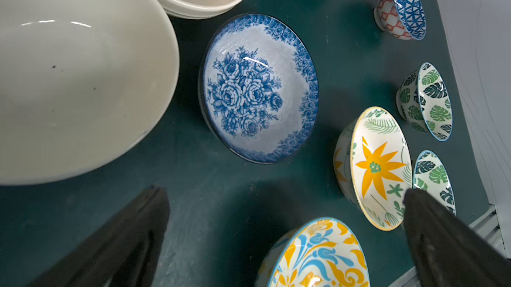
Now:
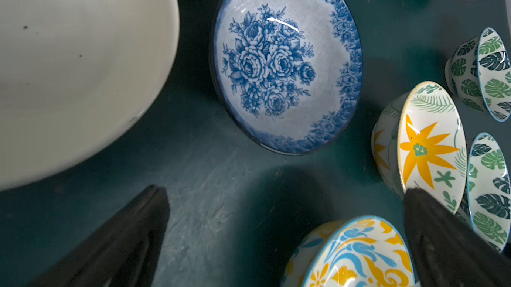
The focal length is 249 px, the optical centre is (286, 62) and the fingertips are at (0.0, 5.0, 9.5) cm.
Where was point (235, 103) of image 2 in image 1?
[217, 125]
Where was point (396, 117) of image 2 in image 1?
[349, 136]
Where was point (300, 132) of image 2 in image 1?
[269, 148]
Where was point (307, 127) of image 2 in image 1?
[275, 144]
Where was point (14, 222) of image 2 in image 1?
[30, 228]
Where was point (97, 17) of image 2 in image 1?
[109, 58]
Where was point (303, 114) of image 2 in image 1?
[272, 134]
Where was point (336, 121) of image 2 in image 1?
[298, 138]
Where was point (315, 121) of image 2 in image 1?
[282, 139]
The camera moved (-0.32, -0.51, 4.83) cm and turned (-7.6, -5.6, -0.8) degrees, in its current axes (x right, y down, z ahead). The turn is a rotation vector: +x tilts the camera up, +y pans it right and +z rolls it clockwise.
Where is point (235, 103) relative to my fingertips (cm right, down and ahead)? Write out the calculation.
Match in image 1: (217, 125)
Lens distortion: small, but non-square pixels can throw off triangulation
Estimated depth ≈ 16.5 cm
Right of the camera = (x - centre x) · depth / focal length = (235 - 286) · 16.5 / 249 = -3.4 cm
Down from the camera = (y - centre y) · depth / focal length = (103 - 62) · 16.5 / 249 = 2.7 cm
From the fingertips = (right, down, depth) - fingertips = (-3.4, 2.7, 16.5) - (0.0, 5.0, 9.5) = (-3.4, -2.3, 7.0) cm
Between the fingers? no
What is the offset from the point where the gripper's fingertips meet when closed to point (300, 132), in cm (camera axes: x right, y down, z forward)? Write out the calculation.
Match in image 1: (269, 148)
Lens distortion: small, but non-square pixels can throw off triangulation
Estimated depth ≈ 17.0 cm
Right of the camera ≈ 0.9 cm
Down from the camera ≈ 4.5 cm
From the fingertips = (right, down, depth) - fingertips = (0.9, 4.5, 17.0) - (0.0, 5.0, 9.5) = (0.9, -0.5, 7.5) cm
Between the fingers? no
